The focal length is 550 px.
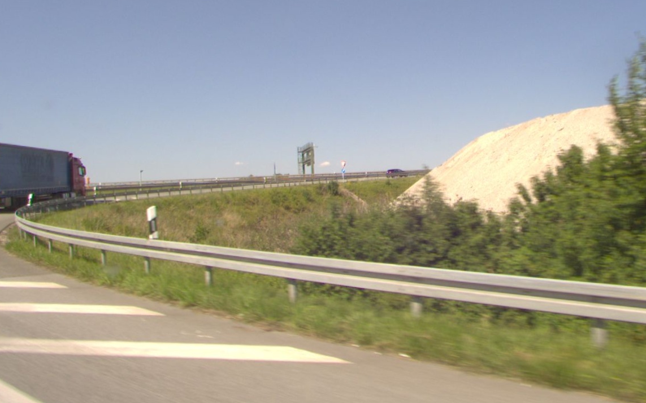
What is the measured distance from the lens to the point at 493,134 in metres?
43.8

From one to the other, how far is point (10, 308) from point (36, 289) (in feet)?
5.48

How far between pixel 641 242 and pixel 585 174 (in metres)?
2.60

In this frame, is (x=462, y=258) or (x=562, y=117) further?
(x=562, y=117)

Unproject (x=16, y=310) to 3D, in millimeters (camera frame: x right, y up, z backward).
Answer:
(-4031, -1383, -7991)

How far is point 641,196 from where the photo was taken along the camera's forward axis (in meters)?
7.71

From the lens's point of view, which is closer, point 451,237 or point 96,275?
point 451,237

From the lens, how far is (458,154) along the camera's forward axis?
46588 mm

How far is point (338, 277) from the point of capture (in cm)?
680

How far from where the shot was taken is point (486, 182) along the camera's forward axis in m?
36.1

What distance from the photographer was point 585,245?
7.56 meters

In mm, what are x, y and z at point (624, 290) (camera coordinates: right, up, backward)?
(3965, -1138, -6895)

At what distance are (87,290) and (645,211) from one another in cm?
880

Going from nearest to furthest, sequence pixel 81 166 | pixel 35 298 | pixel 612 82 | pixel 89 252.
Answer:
pixel 612 82, pixel 35 298, pixel 89 252, pixel 81 166

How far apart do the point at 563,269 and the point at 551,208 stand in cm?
189

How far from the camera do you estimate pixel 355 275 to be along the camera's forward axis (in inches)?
264

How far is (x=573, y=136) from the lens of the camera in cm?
3360

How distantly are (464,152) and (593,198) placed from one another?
124 feet

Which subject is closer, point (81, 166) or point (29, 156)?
point (29, 156)

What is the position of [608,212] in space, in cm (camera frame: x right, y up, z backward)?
(416, -16, -766)

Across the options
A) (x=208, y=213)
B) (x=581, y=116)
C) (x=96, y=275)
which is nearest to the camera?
(x=96, y=275)

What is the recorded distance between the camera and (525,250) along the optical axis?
823 centimetres

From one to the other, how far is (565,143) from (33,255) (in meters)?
30.0
